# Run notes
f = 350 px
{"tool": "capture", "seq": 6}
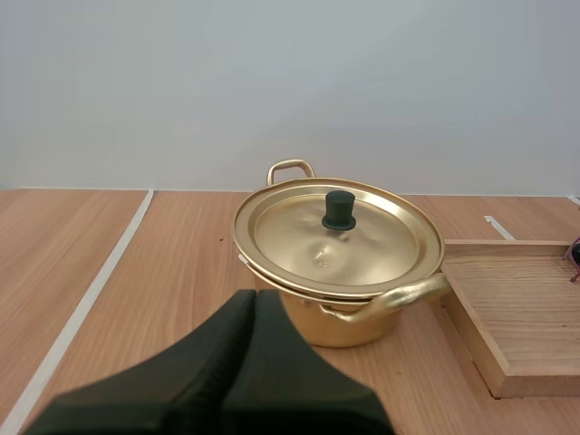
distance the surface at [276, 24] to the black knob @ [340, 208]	24 cm
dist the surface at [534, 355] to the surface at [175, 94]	44 cm
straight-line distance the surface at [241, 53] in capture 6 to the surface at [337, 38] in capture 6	11 cm
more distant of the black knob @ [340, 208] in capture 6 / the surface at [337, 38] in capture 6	the surface at [337, 38] in capture 6
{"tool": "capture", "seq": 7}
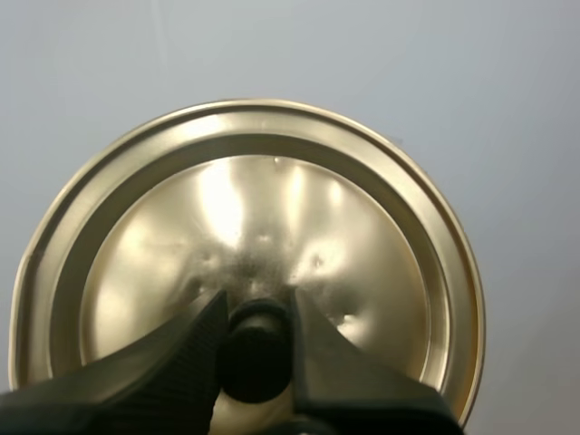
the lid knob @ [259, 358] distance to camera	9 cm
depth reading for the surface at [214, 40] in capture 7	25 cm
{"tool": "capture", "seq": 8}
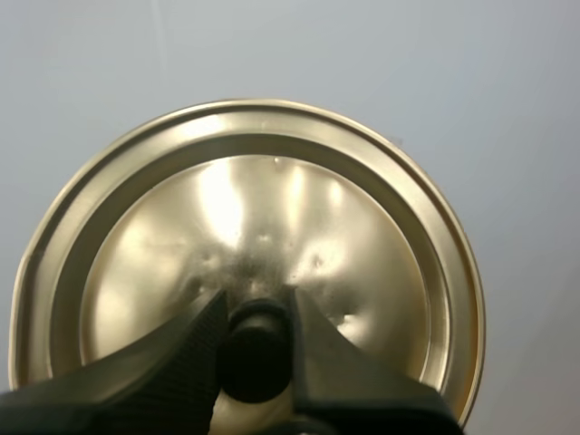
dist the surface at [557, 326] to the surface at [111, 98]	53 cm
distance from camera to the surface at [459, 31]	29 cm
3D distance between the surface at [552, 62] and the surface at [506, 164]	9 cm
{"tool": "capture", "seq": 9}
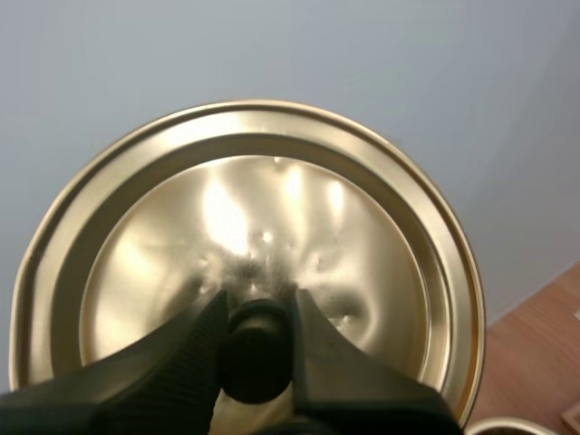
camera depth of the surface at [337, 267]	15 cm
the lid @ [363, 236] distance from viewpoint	15 cm
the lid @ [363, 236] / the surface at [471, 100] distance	26 cm
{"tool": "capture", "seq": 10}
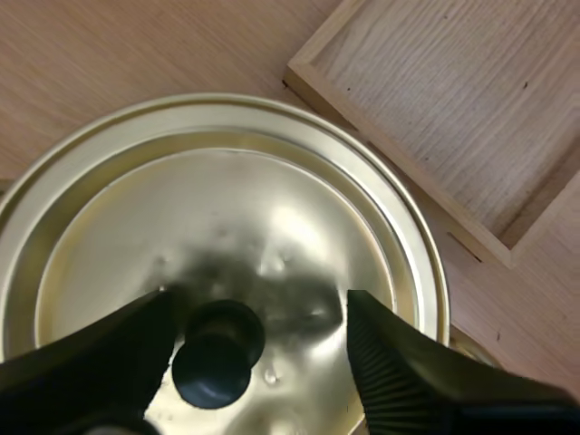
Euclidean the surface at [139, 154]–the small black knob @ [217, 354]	7 cm
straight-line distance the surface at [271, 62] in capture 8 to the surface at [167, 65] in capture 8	9 cm
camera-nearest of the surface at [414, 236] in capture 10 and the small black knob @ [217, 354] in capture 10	the small black knob @ [217, 354] in capture 10
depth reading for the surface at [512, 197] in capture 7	25 cm
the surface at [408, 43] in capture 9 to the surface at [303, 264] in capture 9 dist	24 cm
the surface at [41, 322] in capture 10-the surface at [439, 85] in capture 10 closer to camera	the surface at [41, 322] in capture 10
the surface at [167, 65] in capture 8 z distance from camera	29 cm
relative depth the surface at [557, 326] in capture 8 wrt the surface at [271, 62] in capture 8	13 cm
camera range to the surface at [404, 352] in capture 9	14 cm
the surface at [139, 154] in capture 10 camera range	12 cm
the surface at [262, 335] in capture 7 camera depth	9 cm
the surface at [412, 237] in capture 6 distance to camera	29 cm
